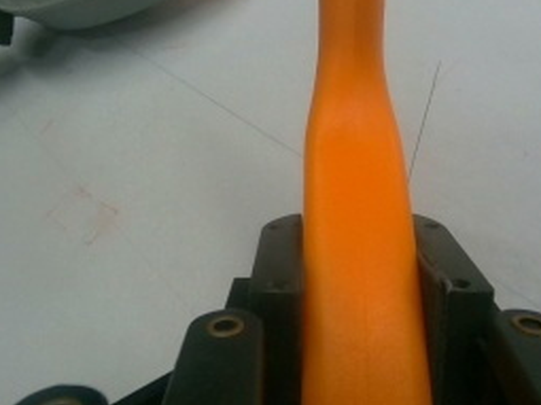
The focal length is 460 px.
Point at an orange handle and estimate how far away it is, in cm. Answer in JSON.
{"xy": [368, 397], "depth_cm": 7.5}
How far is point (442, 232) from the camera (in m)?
0.097
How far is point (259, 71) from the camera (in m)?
0.285
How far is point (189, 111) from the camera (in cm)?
28.0
